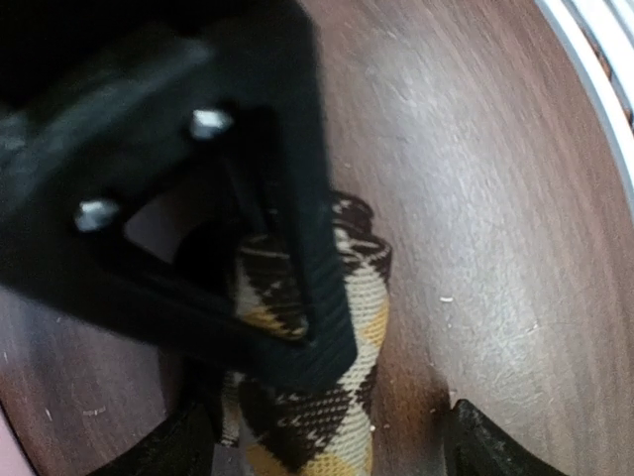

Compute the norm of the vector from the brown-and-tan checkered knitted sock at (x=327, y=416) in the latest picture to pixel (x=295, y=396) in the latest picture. 0.9cm.
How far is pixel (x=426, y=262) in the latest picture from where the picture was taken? 10.0cm.
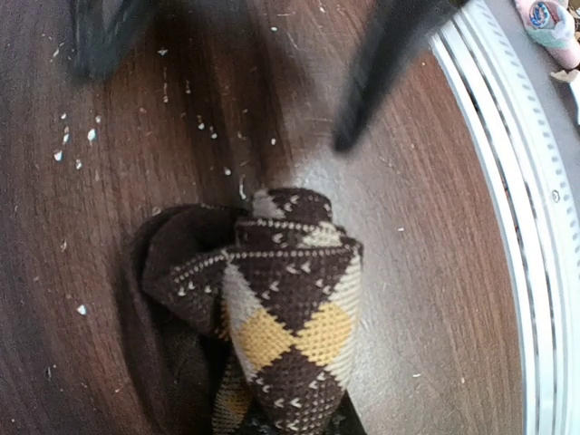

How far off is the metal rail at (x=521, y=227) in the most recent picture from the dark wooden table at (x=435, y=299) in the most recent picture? 9.2cm.
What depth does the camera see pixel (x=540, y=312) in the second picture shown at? 15.5cm.
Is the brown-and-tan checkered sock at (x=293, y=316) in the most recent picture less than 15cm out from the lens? Yep.
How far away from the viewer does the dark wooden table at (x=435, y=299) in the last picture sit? 12.5cm.
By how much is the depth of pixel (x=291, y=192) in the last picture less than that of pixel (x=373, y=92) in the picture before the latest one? 2.8cm.
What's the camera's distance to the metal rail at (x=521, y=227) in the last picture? 15.8cm.
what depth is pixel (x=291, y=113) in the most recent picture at 11.7cm.
